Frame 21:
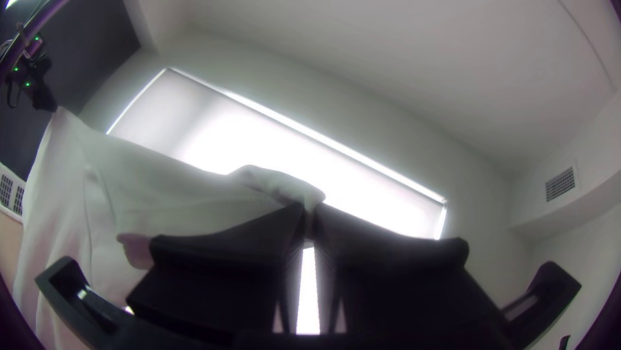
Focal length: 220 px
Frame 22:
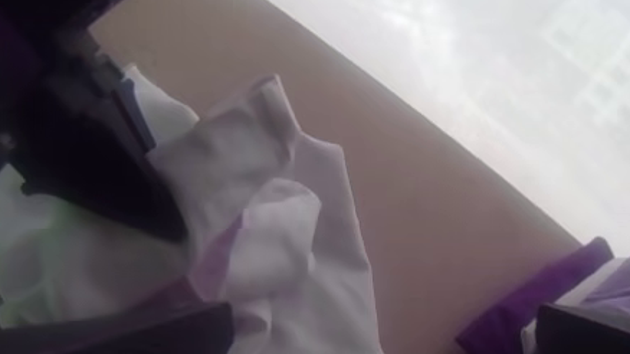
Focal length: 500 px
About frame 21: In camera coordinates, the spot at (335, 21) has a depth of 34.7 inches.
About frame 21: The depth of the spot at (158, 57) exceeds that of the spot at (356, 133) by 7.3 inches.
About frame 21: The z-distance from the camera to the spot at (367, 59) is 37.6 inches.
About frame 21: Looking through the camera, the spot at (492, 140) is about 33.8 inches away.
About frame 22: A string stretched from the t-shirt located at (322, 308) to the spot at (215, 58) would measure 10.4 inches.
